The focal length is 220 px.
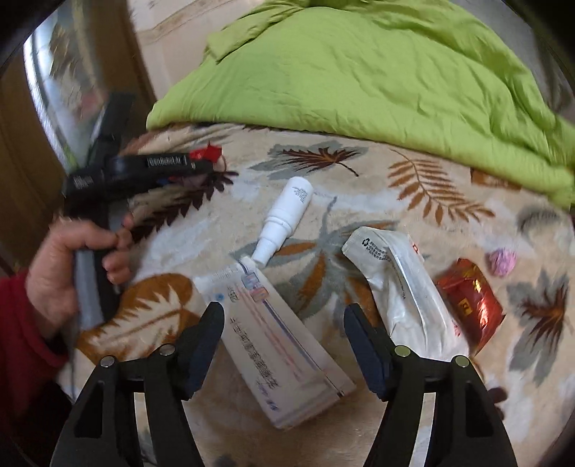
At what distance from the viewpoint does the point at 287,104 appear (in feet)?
1.14

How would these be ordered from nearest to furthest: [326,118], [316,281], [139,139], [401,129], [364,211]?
[316,281] → [364,211] → [401,129] → [326,118] → [139,139]

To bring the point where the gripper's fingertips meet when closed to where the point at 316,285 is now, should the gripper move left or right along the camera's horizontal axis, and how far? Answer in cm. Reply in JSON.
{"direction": "right", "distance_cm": 2.4}

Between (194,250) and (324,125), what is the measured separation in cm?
29.5

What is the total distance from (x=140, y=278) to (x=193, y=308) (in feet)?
0.26

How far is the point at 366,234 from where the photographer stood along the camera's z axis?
14.9cm

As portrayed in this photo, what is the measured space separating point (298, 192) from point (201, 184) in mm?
154

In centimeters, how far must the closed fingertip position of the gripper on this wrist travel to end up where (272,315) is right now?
2.0

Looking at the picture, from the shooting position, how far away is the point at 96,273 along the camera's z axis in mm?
140

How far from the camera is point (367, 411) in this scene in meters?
0.10

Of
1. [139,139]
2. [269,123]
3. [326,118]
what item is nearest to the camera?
[326,118]

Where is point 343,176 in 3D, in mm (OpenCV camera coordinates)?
(73, -88, 256)

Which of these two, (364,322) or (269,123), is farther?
(269,123)

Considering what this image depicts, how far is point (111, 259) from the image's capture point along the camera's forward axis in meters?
0.15

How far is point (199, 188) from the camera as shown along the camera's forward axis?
28.0cm

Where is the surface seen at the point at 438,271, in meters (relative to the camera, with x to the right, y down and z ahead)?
(0.134, 0.020, 0.156)

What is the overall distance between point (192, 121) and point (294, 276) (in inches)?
21.64

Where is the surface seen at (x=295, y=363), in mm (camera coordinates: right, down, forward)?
(7, 71, 123)

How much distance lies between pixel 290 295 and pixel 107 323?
18.1 cm

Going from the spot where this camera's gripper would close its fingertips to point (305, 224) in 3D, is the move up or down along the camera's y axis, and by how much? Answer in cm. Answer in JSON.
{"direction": "up", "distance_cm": 6.0}

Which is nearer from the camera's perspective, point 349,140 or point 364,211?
point 364,211

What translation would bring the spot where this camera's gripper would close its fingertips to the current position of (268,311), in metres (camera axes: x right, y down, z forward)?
(-0.012, 0.007, 0.018)

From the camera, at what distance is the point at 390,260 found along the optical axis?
133 millimetres

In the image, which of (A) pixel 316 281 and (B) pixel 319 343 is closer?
(B) pixel 319 343

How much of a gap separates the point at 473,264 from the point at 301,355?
0.494ft

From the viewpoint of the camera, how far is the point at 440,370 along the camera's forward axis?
0.06 m

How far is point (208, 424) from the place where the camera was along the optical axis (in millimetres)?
103
